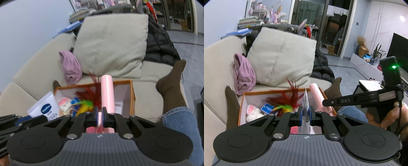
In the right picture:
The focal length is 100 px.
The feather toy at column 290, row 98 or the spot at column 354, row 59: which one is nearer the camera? feather toy at column 290, row 98
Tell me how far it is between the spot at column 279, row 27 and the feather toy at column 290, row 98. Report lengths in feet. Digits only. 3.1
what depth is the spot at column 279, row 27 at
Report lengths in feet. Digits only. 3.0
